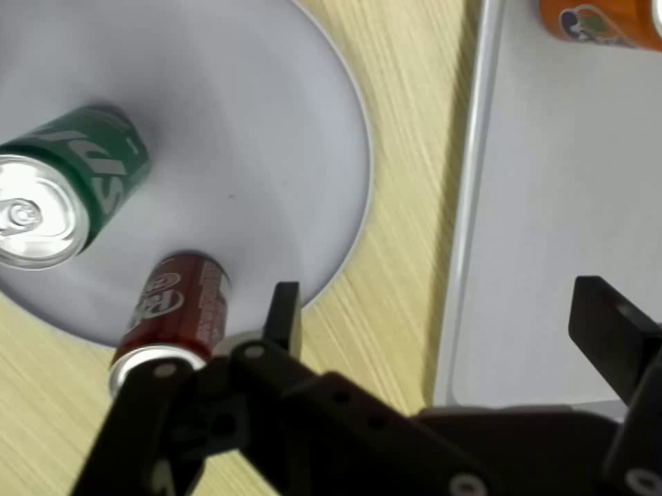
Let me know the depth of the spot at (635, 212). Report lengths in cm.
38.0 cm
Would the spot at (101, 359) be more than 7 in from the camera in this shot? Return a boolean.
true
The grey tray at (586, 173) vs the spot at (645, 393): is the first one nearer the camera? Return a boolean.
false
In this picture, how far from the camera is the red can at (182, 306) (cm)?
29.1 cm
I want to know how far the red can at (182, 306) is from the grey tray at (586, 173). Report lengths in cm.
29.3 cm
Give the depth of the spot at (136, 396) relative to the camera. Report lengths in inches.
4.0 in
